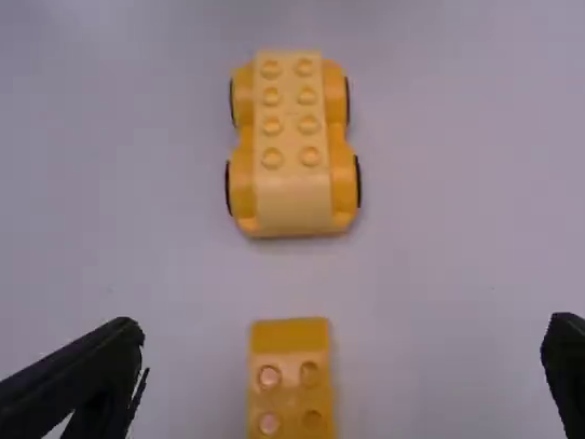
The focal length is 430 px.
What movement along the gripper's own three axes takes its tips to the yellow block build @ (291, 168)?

2.3 cm to the left, 0.0 cm up, 9.5 cm forward

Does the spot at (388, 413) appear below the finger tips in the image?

yes

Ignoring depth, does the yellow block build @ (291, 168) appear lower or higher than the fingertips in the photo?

higher

